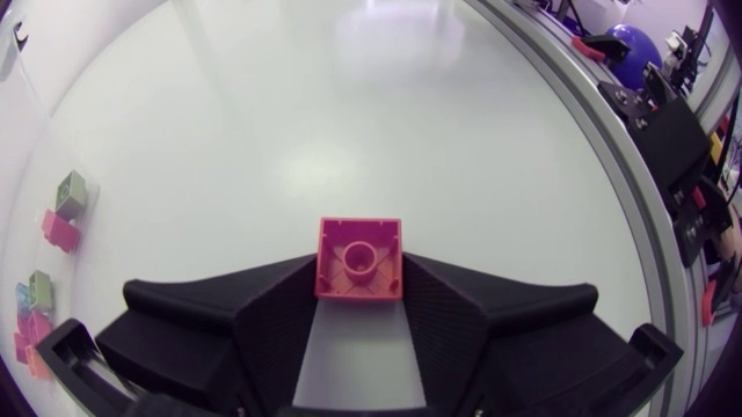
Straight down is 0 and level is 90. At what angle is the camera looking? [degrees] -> 26°
